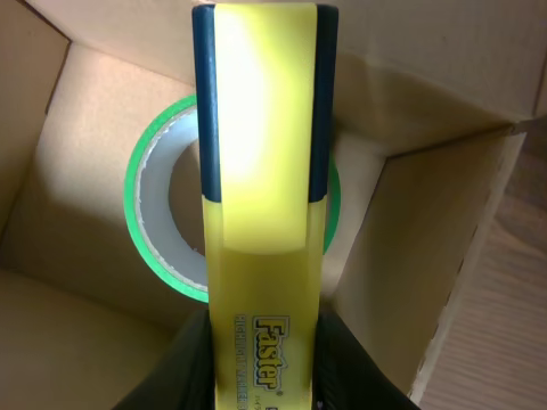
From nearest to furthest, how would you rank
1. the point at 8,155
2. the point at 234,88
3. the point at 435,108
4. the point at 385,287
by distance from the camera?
the point at 234,88, the point at 435,108, the point at 385,287, the point at 8,155

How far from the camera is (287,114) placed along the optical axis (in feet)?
0.209

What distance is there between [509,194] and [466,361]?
0.097 meters

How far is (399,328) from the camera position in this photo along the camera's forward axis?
0.419ft

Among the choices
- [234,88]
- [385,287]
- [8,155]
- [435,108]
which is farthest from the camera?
[8,155]

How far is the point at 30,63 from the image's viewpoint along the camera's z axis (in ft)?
0.539

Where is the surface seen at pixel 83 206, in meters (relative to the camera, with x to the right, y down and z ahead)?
(-0.103, 0.001, 0.197)

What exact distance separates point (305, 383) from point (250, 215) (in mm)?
40

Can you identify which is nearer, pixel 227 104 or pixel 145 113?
pixel 227 104

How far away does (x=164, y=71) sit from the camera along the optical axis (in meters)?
0.184

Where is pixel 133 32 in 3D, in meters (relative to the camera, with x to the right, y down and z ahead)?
(-0.055, -0.068, 0.142)

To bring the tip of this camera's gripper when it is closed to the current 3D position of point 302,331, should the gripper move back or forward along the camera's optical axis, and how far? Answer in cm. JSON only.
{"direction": "back", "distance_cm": 1.7}

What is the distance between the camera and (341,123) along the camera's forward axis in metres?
0.183

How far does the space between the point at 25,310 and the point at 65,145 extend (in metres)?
0.086

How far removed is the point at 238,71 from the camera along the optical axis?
62 millimetres

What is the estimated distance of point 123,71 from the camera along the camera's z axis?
0.636 ft

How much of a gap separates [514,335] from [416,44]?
0.606 feet

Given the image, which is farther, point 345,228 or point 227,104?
point 345,228

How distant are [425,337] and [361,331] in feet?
0.152

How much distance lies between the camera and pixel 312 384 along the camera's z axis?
0.078 metres

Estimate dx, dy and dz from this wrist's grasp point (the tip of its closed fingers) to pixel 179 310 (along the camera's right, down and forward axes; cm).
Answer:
(-4.8, 2.3, 10.6)

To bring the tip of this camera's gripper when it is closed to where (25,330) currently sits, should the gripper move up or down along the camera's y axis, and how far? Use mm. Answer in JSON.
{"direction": "down", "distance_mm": 21}

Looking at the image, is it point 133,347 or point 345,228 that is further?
point 345,228

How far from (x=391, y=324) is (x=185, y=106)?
112 mm

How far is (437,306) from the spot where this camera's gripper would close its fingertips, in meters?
0.056

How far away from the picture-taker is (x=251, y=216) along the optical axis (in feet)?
0.228

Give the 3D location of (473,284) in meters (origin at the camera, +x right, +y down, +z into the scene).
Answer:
(0.111, 0.044, 0.209)
